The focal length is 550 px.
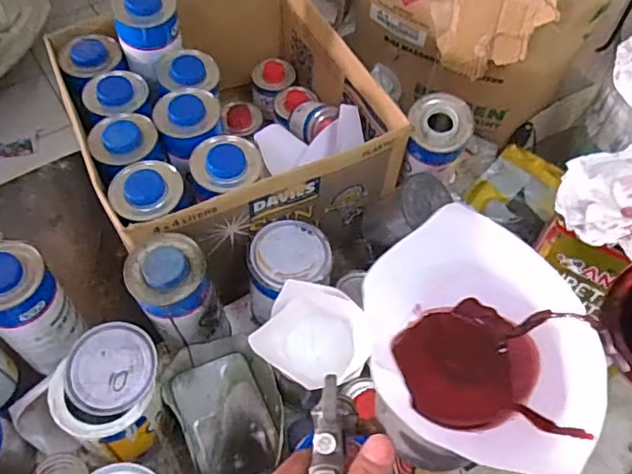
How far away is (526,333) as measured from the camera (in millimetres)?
297

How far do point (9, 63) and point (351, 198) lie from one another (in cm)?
168.9

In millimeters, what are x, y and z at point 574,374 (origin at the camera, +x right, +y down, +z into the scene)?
(123, 66, 267)

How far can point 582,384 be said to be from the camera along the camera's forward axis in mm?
260

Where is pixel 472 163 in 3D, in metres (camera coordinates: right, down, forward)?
(0.259, -0.121, 0.929)

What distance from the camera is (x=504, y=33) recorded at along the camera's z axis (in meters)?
0.767

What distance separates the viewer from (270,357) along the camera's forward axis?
618 mm

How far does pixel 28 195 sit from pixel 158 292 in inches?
17.94

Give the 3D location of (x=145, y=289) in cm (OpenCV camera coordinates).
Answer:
(-17.6, 5.5, 56.8)

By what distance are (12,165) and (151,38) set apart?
150.6 cm

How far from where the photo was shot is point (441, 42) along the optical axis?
80.6 centimetres

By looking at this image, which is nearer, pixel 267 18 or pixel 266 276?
pixel 266 276

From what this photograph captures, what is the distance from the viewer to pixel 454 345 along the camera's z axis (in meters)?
0.305

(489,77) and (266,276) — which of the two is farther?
(489,77)

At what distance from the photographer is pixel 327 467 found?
315 mm

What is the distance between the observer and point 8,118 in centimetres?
195.0

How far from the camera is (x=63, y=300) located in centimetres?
63.3

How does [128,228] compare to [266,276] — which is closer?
[128,228]

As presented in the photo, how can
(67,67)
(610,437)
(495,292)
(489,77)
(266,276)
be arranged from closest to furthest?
(495,292)
(266,276)
(67,67)
(489,77)
(610,437)

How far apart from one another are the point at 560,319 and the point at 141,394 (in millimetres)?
434

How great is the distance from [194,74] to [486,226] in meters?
0.559

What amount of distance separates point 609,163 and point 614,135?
0.239 m

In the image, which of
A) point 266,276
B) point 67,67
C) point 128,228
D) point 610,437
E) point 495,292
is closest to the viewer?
point 495,292
